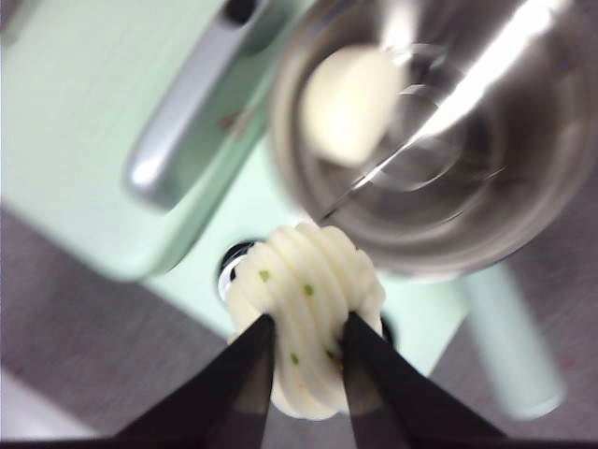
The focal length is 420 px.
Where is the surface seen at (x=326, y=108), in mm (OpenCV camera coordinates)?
(11, -61, 225)

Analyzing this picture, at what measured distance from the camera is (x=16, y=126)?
0.894 ft

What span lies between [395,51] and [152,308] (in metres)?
0.269

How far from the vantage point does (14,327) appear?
1.176ft

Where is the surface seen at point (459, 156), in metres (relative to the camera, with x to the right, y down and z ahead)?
(0.089, -0.039, 0.247)

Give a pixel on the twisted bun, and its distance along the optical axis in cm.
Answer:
(304, 317), 11.7 cm

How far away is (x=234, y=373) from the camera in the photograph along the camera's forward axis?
0.086 metres

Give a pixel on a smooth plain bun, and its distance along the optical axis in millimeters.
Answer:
(350, 103), 222 millimeters

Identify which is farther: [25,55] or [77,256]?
[77,256]

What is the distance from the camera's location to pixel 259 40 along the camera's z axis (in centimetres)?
24.0

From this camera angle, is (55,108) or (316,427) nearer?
(55,108)

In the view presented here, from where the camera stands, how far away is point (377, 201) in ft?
0.796

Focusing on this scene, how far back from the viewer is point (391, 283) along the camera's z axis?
286 mm

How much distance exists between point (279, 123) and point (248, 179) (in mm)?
93

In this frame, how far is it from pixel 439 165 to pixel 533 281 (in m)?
0.153

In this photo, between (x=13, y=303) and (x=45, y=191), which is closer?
(x=45, y=191)

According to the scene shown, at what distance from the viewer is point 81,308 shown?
1.166ft

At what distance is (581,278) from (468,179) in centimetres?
16.6

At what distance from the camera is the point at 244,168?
0.295m
